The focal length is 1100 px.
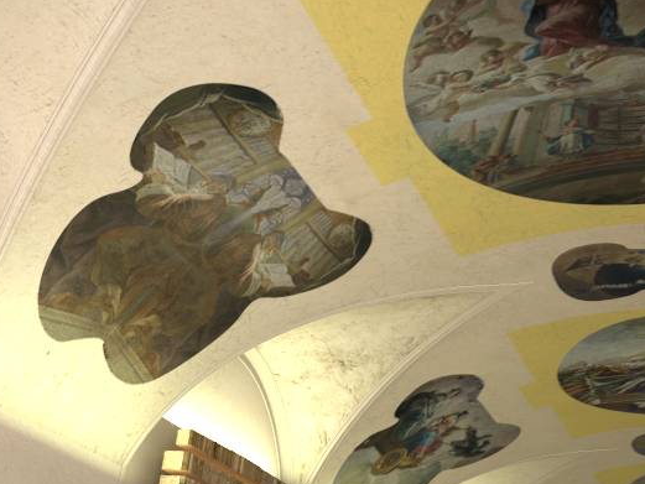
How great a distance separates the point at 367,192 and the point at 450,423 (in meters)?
7.07

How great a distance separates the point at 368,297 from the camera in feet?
44.7

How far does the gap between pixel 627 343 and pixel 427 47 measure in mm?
7724

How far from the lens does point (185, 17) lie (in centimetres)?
906

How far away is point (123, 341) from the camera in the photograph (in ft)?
38.1

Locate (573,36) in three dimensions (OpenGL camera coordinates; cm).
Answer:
(214, 174, -975)

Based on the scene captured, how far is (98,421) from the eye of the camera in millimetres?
11808

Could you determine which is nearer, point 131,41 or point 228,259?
point 131,41

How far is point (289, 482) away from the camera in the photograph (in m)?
16.5

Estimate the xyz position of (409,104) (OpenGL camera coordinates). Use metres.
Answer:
(0.81, 1.28, -10.61)

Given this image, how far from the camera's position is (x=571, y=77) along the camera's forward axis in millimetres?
10289

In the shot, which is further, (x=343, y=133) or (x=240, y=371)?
(x=240, y=371)

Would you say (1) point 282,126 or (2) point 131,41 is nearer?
(2) point 131,41

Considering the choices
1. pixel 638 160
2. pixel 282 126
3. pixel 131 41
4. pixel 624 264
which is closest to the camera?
pixel 131 41

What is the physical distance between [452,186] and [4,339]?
195 inches

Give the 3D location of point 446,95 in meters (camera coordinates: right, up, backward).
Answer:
(1.15, 1.35, -10.55)

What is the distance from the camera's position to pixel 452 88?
411 inches

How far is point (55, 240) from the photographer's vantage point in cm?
1020

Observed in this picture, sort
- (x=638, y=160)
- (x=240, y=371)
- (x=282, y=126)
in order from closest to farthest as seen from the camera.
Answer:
1. (x=282, y=126)
2. (x=638, y=160)
3. (x=240, y=371)

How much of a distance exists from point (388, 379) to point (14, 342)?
21.7 feet

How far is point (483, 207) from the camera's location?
40.7ft

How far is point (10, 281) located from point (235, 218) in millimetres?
2473

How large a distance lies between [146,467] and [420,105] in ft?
18.2
